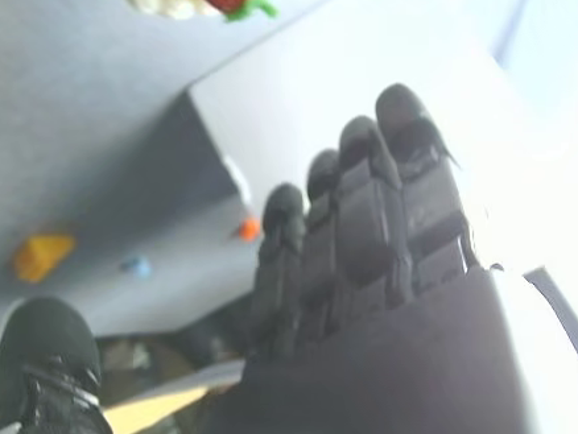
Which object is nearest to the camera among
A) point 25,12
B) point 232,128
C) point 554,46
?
point 25,12

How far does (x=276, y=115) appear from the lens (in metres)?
0.24

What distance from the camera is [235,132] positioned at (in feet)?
0.79

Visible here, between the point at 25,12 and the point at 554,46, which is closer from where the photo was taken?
the point at 25,12

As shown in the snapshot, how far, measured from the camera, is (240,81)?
0.814 ft

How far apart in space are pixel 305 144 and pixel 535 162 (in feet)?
0.36

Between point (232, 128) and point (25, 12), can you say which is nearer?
point (25, 12)

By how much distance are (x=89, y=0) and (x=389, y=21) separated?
144 millimetres

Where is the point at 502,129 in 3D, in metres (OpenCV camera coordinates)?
(0.101, -0.041, 0.212)

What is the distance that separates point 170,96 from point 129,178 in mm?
79

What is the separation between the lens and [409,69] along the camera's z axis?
0.23 m

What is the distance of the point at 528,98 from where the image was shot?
0.42 meters

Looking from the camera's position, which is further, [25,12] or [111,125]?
[111,125]

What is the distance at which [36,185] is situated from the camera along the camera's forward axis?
0.27 m

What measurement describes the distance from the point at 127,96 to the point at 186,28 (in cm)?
5.0

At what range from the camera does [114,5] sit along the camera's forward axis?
0.627ft

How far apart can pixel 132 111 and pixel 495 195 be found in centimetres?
19.6

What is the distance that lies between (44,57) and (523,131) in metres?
0.22

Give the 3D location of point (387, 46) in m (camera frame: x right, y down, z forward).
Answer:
(0.050, -0.087, 0.235)

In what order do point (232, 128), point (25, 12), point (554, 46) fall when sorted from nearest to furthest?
point (25, 12) → point (232, 128) → point (554, 46)

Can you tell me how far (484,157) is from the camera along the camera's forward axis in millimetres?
210

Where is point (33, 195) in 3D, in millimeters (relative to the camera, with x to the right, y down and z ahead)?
(-160, -13, 275)

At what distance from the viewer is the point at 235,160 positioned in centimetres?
23.6
